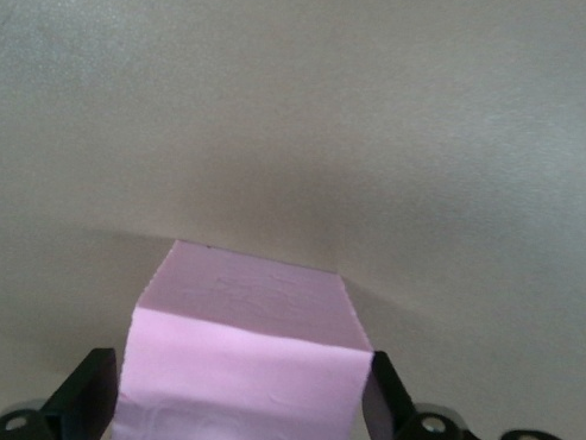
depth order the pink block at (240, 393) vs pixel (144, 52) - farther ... pixel (144, 52)
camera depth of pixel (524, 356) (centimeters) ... 19.1
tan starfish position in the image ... not in this picture
